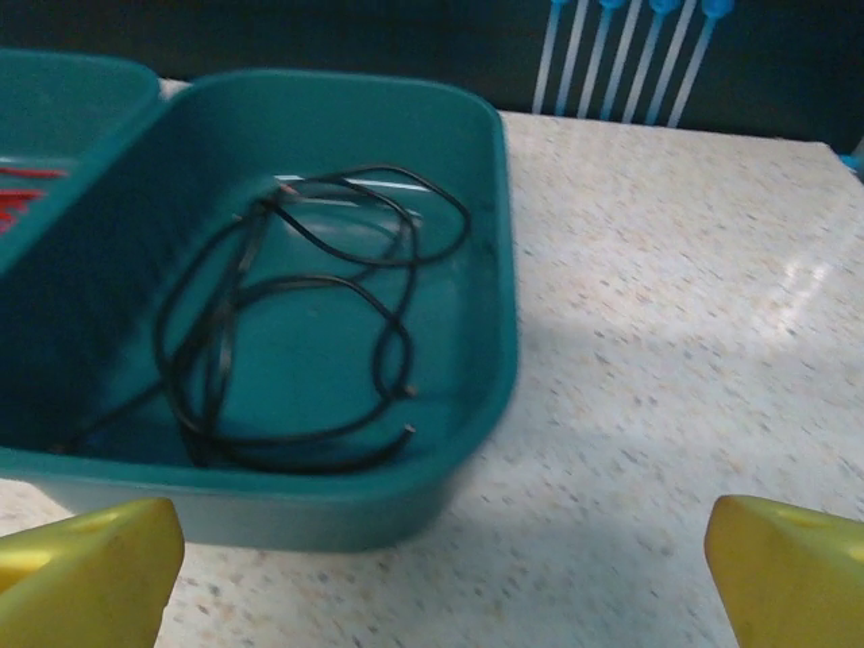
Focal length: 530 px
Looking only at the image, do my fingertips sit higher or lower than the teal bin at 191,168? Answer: Lower.
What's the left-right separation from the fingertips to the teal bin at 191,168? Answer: Left 126 mm.
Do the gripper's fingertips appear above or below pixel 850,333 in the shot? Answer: Below.
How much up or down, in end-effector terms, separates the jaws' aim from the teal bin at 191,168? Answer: Up 28 mm.
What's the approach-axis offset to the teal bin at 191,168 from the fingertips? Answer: 207 mm.
